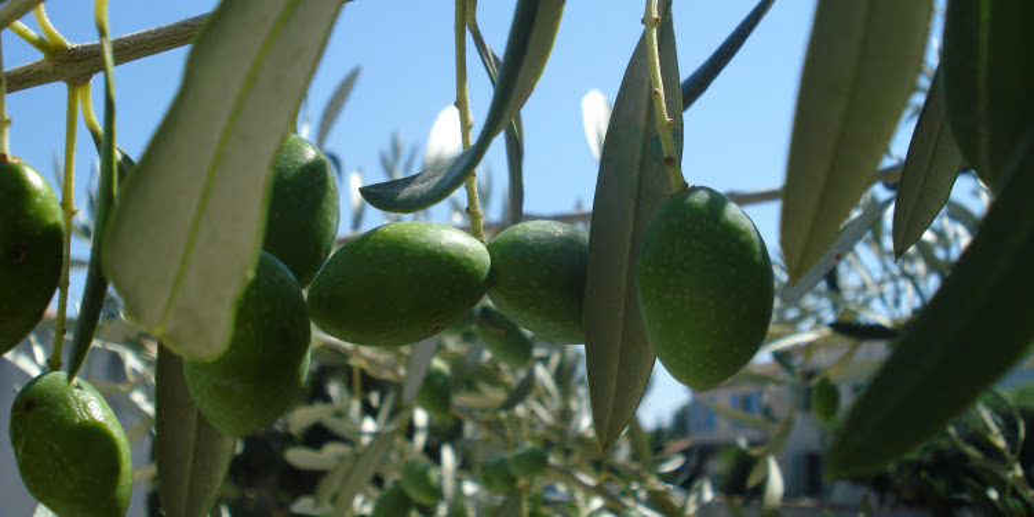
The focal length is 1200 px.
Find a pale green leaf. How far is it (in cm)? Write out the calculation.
Location: (925, 173)
Edges: (899, 257), (939, 75)
Span in the image = √((939 - 899)² + (257 - 75)²) = 186 px
Actual span ≈ 2.4 cm
Depth = focal length × actual span / span in the image = 1200 × 2.4 / 186 = 15.5 cm
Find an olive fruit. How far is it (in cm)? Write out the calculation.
Location: (703, 287)
Edges: (698, 186), (710, 386)
Span in the image = √((710 - 698)² + (386 - 186)²) = 200 px
Actual span ≈ 2.3 cm
Depth = focal length × actual span / span in the image = 1200 × 2.3 / 200 = 13.8 cm
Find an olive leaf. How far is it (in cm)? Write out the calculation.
Location: (101, 218)
Edges: (71, 378), (106, 17)
Span in the image = √((106 - 71)² + (378 - 17)²) = 363 px
Actual span ≈ 3.7 cm
Depth = focal length × actual span / span in the image = 1200 × 3.7 / 363 = 12.2 cm
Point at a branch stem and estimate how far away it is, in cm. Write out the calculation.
Location: (66, 222)
Edges: (58, 368), (72, 84)
Span in the image = √((72 - 58)² + (368 - 84)²) = 284 px
Actual span ≈ 3.5 cm
Depth = focal length × actual span / span in the image = 1200 × 3.5 / 284 = 14.8 cm
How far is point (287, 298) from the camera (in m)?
0.135
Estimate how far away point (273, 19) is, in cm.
10.6
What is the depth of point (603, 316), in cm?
15.3
